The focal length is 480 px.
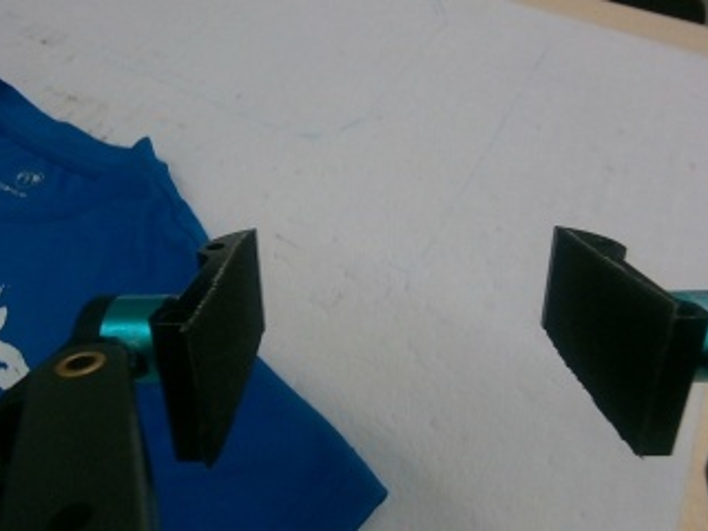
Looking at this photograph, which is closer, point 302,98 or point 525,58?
point 302,98

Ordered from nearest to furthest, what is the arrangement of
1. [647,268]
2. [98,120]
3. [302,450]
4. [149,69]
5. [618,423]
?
1. [618,423]
2. [302,450]
3. [647,268]
4. [98,120]
5. [149,69]

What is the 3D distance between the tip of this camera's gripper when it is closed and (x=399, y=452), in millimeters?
85

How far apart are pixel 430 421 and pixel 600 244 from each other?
10.5cm

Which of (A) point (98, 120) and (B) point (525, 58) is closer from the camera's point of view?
(A) point (98, 120)

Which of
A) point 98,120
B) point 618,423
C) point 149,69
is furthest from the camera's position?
point 149,69

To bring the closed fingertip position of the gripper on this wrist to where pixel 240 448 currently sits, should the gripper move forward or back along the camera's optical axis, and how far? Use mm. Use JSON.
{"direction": "forward", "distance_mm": 52}

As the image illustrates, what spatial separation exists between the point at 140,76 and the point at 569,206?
26.6 centimetres

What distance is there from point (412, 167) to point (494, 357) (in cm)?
11.1

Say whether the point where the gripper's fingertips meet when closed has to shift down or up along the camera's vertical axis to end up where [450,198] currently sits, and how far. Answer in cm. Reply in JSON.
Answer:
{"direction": "up", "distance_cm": 4.0}

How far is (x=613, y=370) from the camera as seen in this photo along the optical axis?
0.087 m

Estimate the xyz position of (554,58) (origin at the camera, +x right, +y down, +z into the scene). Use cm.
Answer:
(13.0, -13.4, 30.9)

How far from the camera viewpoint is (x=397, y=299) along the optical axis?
0.208 m

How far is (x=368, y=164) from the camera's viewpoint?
0.255 m

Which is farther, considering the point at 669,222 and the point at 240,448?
the point at 669,222

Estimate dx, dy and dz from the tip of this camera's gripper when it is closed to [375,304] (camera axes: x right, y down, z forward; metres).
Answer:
(0.000, 0.010, 0.094)

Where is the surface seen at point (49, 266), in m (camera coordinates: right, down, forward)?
(-0.136, 0.001, 0.214)

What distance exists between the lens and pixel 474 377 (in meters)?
0.187

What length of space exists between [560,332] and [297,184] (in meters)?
0.168

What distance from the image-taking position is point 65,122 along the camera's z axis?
0.270 meters

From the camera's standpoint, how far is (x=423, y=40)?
0.321 meters

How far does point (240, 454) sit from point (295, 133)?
174 millimetres

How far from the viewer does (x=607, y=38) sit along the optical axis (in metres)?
0.322

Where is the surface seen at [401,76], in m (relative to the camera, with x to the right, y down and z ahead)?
(0.030, -0.118, 0.299)

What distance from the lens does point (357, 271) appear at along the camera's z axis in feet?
0.710

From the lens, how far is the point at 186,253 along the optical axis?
0.210 metres

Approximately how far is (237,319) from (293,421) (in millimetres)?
86
